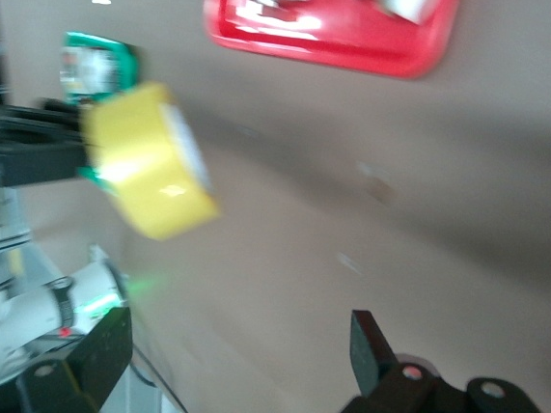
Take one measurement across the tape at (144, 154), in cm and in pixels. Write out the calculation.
Actual size ≈ 11.6 cm
Opposite edges: (117, 96), (180, 232)
Size in the image = √((180 − 117)² + (232 − 96)²) = 150 px
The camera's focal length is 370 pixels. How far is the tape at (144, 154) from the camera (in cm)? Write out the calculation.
Distance = focal length × actual size ÷ size in the image = 370 × 11.6 ÷ 150 = 28.6 cm
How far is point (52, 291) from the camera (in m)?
0.914
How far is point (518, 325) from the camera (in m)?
0.377
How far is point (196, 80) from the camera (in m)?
0.628
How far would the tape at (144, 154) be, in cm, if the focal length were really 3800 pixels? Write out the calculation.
Distance = focal length × actual size ÷ size in the image = 3800 × 11.6 ÷ 150 = 293.9 cm
